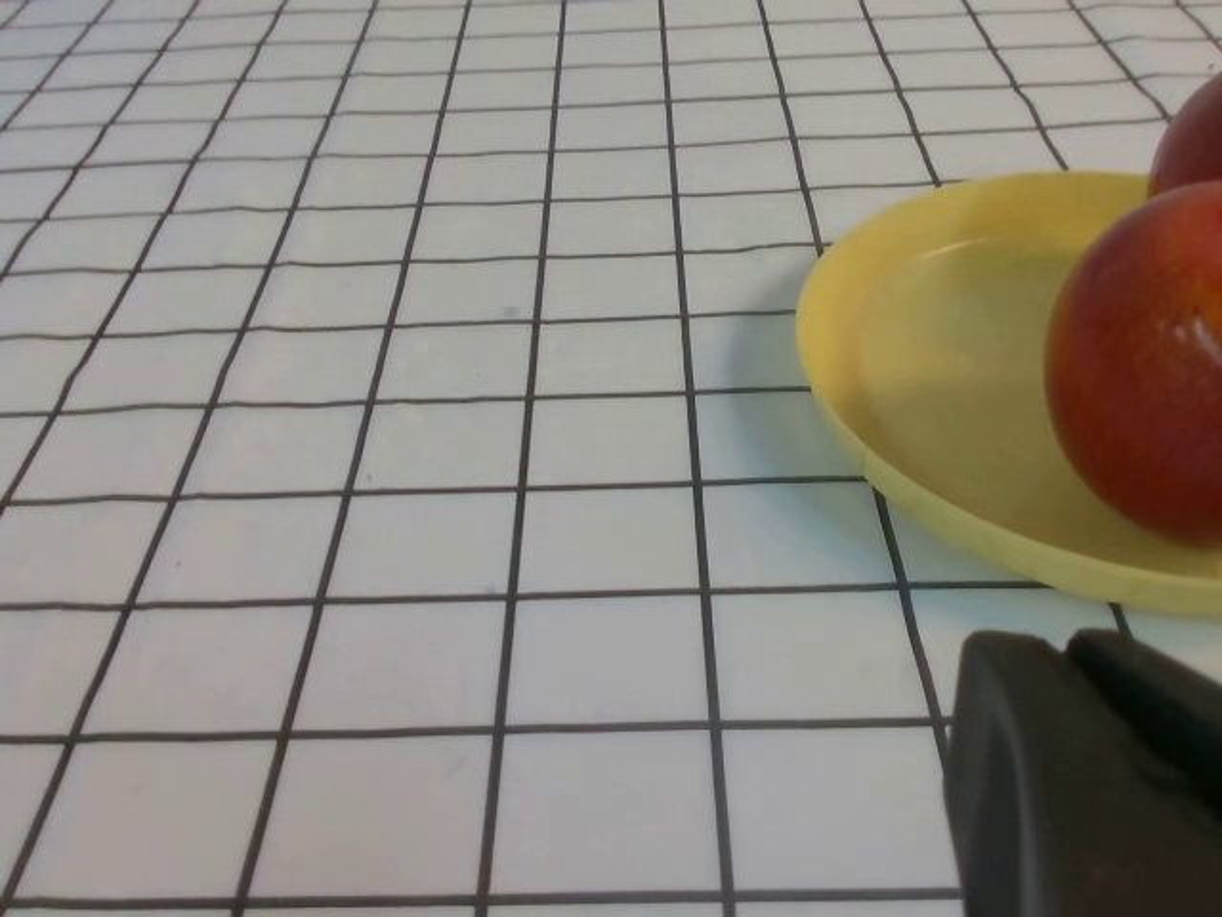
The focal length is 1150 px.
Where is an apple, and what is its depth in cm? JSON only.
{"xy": [1135, 329], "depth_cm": 24.5}
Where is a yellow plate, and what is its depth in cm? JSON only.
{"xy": [923, 314], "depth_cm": 35.5}
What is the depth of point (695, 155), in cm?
44.6
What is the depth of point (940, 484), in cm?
29.9
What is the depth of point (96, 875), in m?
0.233
